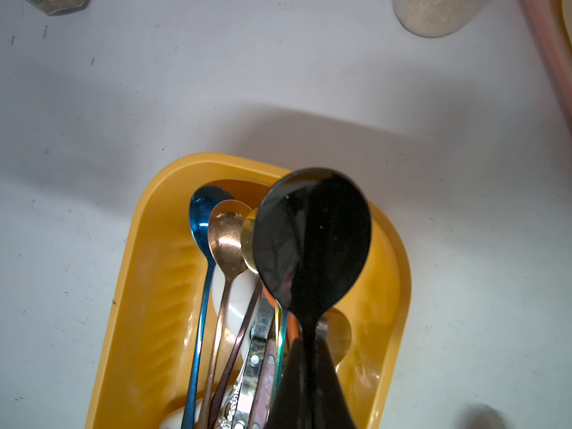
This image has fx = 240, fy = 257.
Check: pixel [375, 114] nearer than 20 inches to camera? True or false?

True.

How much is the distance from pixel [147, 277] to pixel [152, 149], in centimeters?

About 11.4 centimeters.

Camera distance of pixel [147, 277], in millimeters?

Close to 161 millimeters.

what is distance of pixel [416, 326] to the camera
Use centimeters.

Depth: 17.3 centimeters.

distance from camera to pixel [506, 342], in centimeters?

It's about 16.1 centimeters away.

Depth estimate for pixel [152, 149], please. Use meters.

Approximately 0.223 meters.

